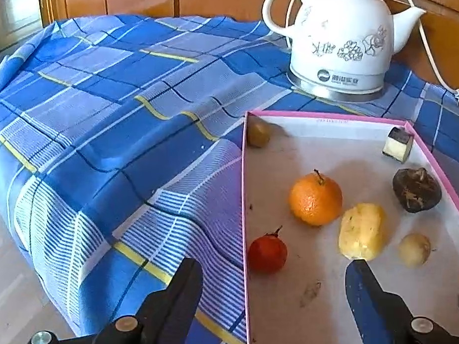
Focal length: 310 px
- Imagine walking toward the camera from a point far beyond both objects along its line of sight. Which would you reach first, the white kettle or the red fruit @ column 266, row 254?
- the white kettle
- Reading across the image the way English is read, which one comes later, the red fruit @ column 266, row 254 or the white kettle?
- the white kettle
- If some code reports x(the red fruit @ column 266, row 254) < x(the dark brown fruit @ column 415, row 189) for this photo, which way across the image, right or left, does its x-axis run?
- right
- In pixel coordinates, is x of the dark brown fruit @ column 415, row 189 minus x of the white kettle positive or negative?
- positive
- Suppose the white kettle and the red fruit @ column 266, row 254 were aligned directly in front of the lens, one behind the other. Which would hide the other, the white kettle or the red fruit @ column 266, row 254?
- the red fruit
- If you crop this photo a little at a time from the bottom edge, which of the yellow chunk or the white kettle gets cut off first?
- the yellow chunk
